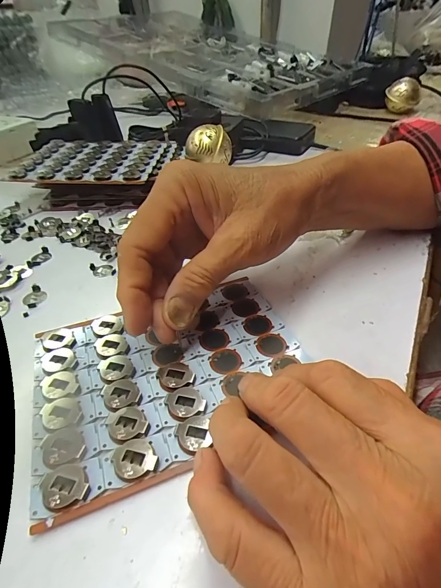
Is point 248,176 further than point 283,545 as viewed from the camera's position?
Yes

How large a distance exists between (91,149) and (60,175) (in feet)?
0.234

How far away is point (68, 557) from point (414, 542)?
0.122m

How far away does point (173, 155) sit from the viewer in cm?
40.1

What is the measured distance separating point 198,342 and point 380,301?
0.131m

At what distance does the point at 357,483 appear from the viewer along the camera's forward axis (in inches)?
4.03

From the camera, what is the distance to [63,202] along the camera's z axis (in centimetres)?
35.9

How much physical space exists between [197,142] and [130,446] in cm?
32.8

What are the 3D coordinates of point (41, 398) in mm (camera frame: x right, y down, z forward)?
(-95, 56, 177)

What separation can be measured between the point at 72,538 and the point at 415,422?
0.137 meters

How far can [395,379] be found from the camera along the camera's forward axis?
0.614ft

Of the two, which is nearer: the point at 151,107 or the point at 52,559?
the point at 52,559

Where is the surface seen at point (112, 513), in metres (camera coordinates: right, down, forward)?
(-0.045, 0.092, 0.140)

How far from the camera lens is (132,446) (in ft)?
0.512

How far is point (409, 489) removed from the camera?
3.80 inches

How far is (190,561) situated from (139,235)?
0.474 feet

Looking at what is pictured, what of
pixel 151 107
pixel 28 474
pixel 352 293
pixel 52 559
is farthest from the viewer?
pixel 151 107

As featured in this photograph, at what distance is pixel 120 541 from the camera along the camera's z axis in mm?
132

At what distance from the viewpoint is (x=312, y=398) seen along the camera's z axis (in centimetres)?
12.4

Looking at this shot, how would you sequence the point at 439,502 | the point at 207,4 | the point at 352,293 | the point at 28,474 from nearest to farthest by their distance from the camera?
1. the point at 439,502
2. the point at 28,474
3. the point at 352,293
4. the point at 207,4

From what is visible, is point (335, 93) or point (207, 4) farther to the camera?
point (207, 4)

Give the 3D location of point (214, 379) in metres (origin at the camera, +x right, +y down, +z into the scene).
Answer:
(-0.003, 0.048, 0.187)

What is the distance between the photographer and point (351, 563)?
9.3 cm
